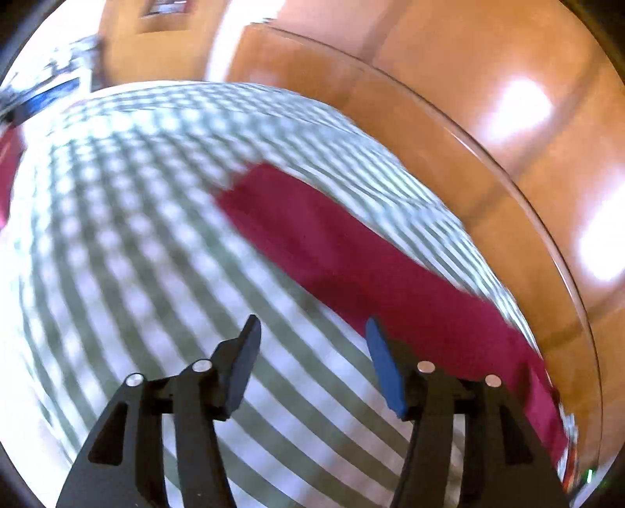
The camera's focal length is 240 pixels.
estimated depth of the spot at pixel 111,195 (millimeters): 150
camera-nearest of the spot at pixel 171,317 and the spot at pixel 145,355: spot at pixel 145,355
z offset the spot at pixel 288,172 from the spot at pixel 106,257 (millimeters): 131
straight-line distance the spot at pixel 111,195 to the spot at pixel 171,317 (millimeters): 129
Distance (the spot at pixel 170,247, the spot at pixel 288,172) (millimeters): 157
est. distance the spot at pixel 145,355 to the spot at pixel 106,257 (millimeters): 78
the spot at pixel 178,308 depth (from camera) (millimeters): 137
